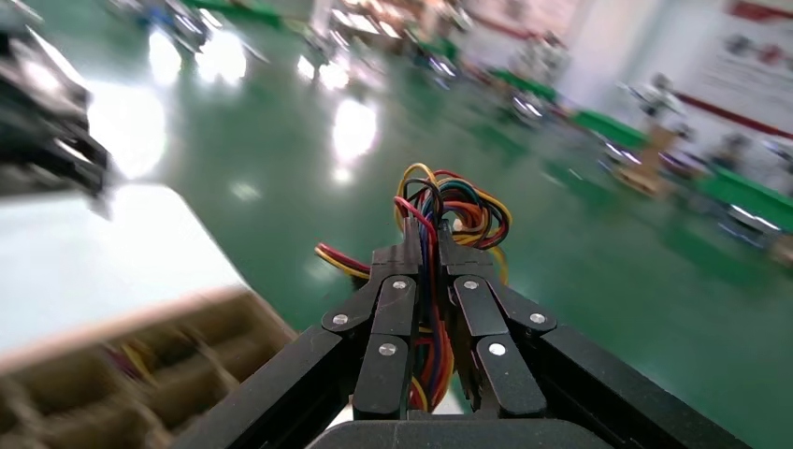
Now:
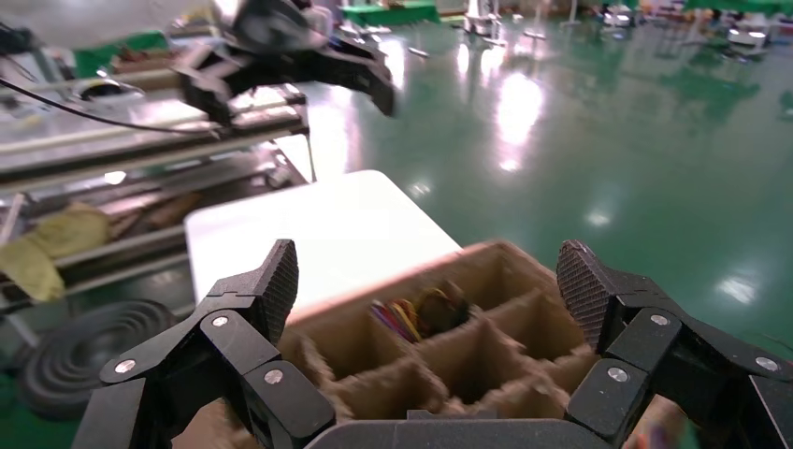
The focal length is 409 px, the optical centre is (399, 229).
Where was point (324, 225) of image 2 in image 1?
[99, 239]
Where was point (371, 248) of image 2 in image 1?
[151, 269]
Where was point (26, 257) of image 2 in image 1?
out of view
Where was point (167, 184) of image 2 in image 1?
out of view
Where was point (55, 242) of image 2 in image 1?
out of view
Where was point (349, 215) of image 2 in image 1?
[132, 230]
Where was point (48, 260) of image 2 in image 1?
out of view
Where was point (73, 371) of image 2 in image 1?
out of view
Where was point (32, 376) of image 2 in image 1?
out of view
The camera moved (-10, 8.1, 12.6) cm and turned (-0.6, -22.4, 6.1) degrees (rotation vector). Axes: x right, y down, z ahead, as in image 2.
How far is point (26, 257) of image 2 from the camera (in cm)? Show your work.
Same point in image 1: out of view, so can't triangulate
Estimated depth ≈ 130.5 cm
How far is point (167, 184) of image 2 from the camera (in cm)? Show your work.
Same point in image 1: out of view, so can't triangulate
Estimated depth ≈ 188.5 cm
